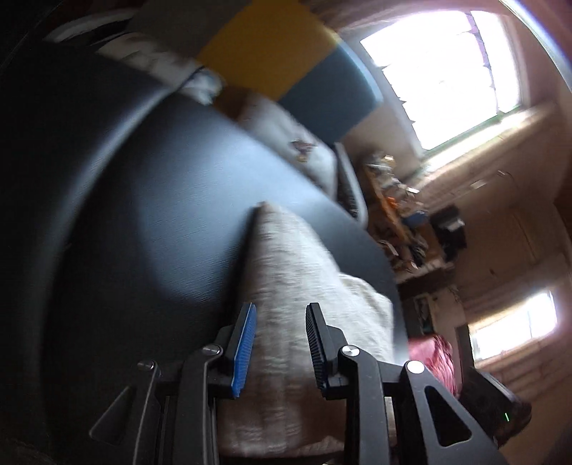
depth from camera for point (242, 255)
Around 0.268 m.

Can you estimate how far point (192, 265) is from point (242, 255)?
Around 0.071 m.

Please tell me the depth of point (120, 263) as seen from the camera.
Around 0.156 m.

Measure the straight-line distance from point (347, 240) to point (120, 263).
Around 0.494 m.

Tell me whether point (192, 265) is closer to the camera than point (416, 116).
Yep.

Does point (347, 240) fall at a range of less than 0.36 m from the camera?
Nope.

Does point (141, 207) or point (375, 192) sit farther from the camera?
Point (375, 192).

